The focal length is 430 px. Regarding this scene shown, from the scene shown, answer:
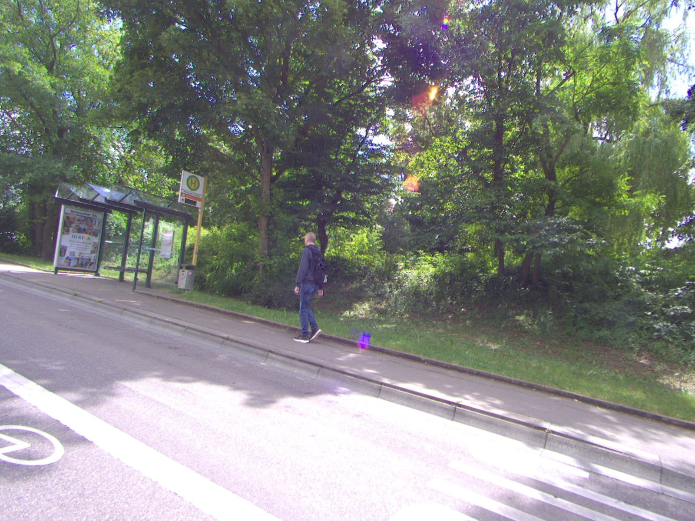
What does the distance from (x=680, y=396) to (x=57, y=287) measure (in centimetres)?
1334

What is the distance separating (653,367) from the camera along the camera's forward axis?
8.71 m

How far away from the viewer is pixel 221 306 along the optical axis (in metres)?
10.6

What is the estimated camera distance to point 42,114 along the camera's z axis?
61.7 feet

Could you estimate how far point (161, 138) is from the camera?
13774 millimetres

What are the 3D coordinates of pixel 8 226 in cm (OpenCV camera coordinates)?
(-1706, -161, 2266)

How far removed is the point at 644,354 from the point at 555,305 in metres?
3.10

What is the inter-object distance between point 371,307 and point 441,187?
14.1 feet

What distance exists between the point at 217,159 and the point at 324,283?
11191 millimetres

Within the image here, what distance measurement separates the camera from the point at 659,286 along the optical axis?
10982 millimetres

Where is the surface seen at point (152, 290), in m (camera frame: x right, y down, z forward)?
(-6.10, 0.90, 13.81)

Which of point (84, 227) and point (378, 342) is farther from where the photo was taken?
point (84, 227)

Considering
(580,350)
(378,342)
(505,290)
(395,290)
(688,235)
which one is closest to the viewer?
(378,342)

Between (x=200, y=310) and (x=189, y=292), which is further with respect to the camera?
(x=189, y=292)

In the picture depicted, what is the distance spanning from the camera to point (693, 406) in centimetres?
599

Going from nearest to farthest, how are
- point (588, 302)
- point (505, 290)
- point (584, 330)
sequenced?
point (584, 330) < point (588, 302) < point (505, 290)

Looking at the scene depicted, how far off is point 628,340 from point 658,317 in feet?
3.64

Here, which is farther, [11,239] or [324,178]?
[11,239]

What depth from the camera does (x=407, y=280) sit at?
15.1m

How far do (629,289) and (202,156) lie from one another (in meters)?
14.7

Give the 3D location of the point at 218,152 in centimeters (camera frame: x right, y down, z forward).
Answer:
(-491, -397, 1680)

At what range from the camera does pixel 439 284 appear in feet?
48.2

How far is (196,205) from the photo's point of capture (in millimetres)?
13071
